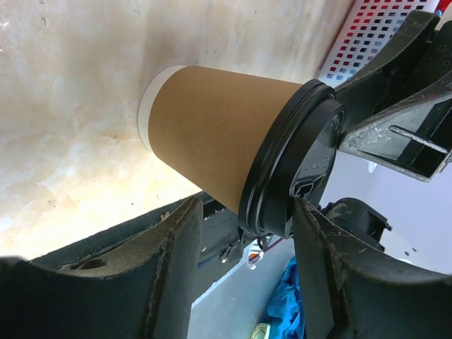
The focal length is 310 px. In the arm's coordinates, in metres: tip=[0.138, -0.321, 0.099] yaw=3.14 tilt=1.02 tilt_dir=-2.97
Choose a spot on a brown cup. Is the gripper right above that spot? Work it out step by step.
Brown cup: at (210, 109)
Spot straight below the gripper: (210, 190)
Error right in the picture ≈ 0.023 m
Error up in the picture ≈ 0.030 m
Picture right, in the arm's axes = (cos(yaw), sin(yaw)) = (cos(3.14), sin(3.14)) = (-1.000, 0.002)
Picture up, in the arm's axes = (-sin(yaw), cos(yaw)) = (-0.002, -1.000)
Move = error right × picture right + error up × picture up = 0.023 × (-1.000, 0.002) + 0.030 × (-0.002, -1.000) = (-0.023, -0.030) m
Target = tip + move = (0.138, -0.321) + (-0.023, -0.030) = (0.115, -0.351) m
Length of the move = √((-0.023)² + (-0.030)²) = 0.038 m
Lined up (within 0.02 m)? 0.038 ≥ 0.02, so no
